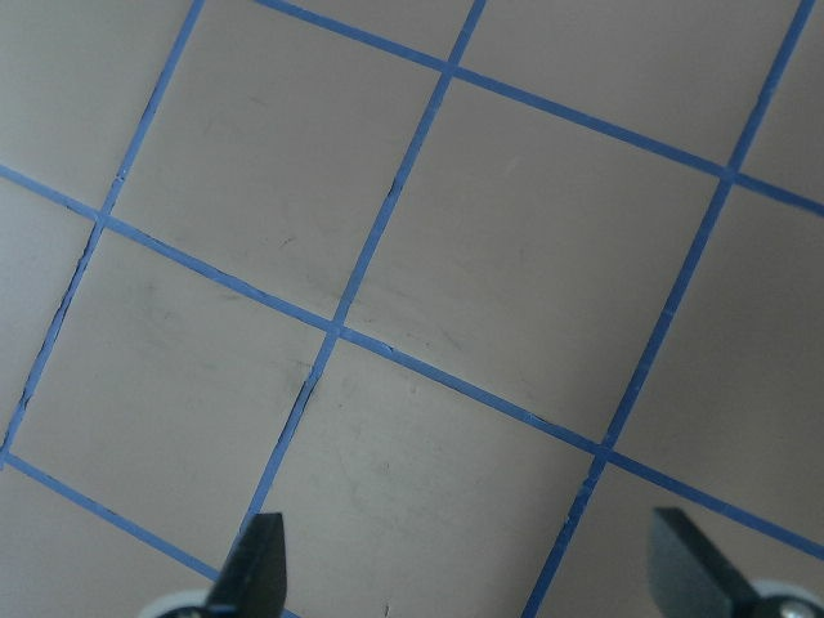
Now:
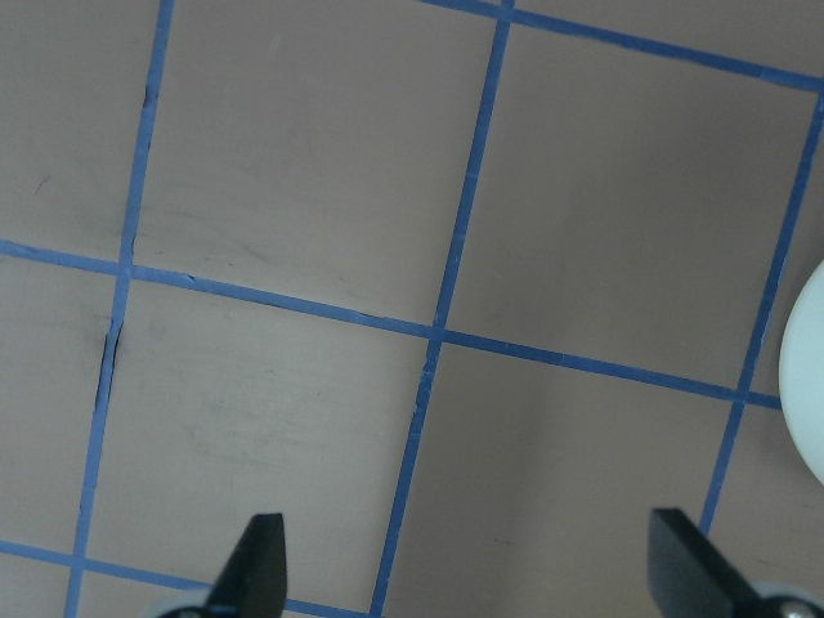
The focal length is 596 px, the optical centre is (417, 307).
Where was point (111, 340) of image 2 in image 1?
[307, 386]
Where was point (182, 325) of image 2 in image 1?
[371, 388]
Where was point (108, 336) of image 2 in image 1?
[306, 382]
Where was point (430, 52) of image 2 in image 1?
[651, 196]
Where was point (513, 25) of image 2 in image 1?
[734, 186]
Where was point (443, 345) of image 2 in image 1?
[607, 465]
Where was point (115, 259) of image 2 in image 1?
[329, 318]
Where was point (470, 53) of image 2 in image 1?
[689, 203]
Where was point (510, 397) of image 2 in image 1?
hidden
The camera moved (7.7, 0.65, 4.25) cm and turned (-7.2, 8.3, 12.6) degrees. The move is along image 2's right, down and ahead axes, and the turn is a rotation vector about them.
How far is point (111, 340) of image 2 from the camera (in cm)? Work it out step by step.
Same point in image 1: (307, 386)
Lens distortion: small
Without the rotation = (307, 386) rotated by (7.2, -8.3, -12.6) degrees = (229, 345)
Parallax in x = 229 - 111 = 118 px
Pixels from centre = 229 - 417 = -188 px
Depth = (focal length * move right - pixels from centre * move ahead) / parallax = (596 * 7.7 - (-188) * 4.25) / 118 = (4589.2 - (-799)) / 118 = 5388.2 / 118 = 45.7 cm
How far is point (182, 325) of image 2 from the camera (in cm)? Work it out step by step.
Same point in image 1: (371, 388)
Lens distortion: small
Without the rotation = (371, 388) rotated by (7.2, -8.3, -12.6) degrees = (295, 332)
Parallax in x = 295 - 182 = 113 px
Pixels from centre = 295 - 417 = -122 px
Depth = (focal length * move right - pixels from centre * move ahead) / parallax = (596 * 7.7 - (-122) * 4.25) / 113 = (4589.2 - (-518.5)) / 113 = 5107.7 / 113 = 45.2 cm
